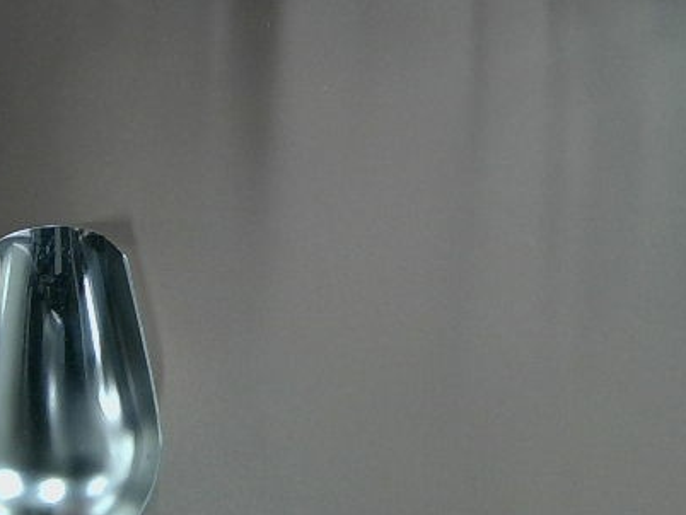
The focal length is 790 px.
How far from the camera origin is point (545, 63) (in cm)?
40.9

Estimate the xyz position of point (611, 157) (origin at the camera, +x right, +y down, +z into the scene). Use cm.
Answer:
(14.0, -5.3, 42.1)

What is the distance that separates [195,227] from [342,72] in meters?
0.11

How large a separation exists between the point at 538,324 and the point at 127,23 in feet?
0.84

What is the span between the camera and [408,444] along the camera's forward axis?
1.355 feet

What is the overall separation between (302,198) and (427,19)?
11.0cm

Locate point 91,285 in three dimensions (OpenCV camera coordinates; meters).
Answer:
(-0.116, 0.013, 0.358)

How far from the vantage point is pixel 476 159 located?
406mm

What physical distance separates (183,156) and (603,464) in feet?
0.89

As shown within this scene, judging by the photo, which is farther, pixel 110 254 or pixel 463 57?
pixel 463 57

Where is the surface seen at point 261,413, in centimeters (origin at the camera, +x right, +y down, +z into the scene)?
(-4.1, 7.7, 39.7)

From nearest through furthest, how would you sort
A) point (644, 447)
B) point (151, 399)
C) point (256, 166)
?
1. point (151, 399)
2. point (256, 166)
3. point (644, 447)

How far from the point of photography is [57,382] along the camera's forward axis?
0.35 meters

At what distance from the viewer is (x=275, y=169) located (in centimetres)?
38.6

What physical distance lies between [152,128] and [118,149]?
1.9cm

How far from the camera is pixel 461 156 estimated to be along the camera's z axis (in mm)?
404

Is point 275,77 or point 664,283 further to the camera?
point 664,283

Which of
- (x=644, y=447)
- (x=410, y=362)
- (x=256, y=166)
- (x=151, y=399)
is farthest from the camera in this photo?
(x=644, y=447)

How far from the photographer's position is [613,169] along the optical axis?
42.1 centimetres

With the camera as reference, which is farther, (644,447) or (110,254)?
(644,447)

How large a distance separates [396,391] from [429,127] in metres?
0.14

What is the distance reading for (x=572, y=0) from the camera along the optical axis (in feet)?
1.34

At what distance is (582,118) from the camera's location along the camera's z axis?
0.41 m
